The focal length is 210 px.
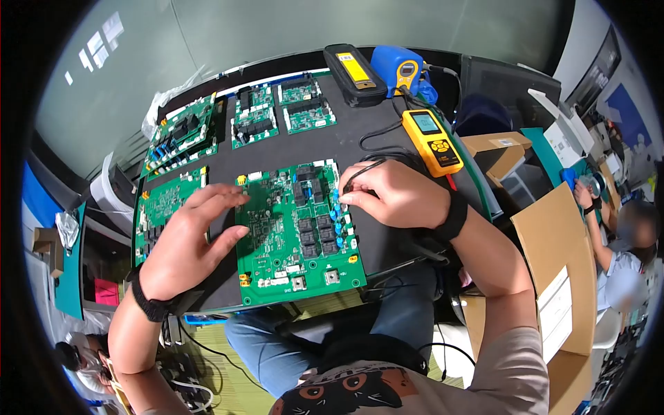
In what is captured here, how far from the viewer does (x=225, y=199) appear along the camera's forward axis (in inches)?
7.75

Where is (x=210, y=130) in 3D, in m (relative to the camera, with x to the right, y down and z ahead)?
(-0.285, -0.166, 0.354)

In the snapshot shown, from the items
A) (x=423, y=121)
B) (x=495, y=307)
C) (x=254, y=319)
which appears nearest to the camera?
(x=495, y=307)

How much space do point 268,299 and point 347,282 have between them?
11.1 cm

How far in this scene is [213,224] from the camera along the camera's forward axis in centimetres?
29.0

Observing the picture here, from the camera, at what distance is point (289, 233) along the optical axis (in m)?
0.29

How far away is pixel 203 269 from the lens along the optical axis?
0.17 m

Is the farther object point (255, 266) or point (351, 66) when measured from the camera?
point (351, 66)

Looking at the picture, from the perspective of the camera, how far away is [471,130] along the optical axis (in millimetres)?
523

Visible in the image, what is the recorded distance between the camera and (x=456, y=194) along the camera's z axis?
1.133 ft

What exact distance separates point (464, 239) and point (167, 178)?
1.707ft

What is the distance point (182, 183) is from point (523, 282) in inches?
23.44

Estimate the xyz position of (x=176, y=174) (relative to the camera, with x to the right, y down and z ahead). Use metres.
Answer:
(-0.340, -0.071, 0.316)

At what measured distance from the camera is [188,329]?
0.74 meters

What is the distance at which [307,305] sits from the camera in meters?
1.01

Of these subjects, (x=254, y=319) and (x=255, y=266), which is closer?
(x=255, y=266)

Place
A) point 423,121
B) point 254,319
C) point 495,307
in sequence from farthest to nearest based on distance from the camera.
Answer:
point 254,319, point 423,121, point 495,307

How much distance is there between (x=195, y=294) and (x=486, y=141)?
0.71 meters

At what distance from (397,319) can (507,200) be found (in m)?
0.67

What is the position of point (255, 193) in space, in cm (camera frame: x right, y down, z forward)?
(-14.5, -2.7, 31.3)

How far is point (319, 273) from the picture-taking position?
0.27 m

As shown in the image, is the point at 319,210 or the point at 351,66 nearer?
the point at 319,210

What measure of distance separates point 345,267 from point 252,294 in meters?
0.14
